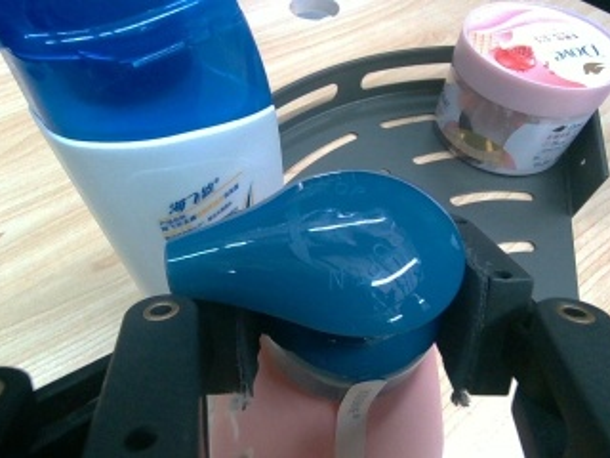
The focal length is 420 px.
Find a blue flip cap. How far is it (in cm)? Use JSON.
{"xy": [134, 69], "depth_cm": 7.4}
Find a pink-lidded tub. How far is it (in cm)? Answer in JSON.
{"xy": [538, 63], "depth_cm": 23.4}
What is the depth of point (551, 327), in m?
0.066
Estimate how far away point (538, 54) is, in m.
0.239
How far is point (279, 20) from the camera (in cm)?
39.0
